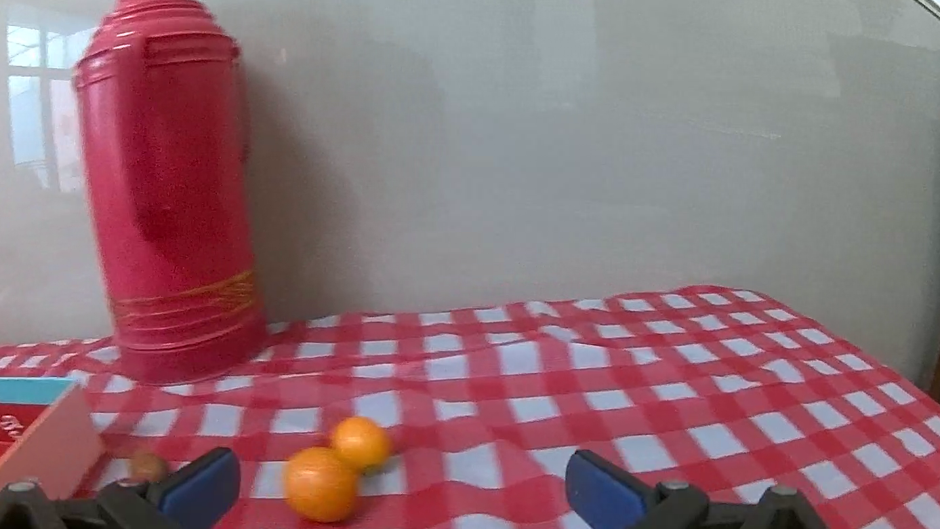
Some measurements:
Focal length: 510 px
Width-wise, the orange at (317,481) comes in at 1.4 in.
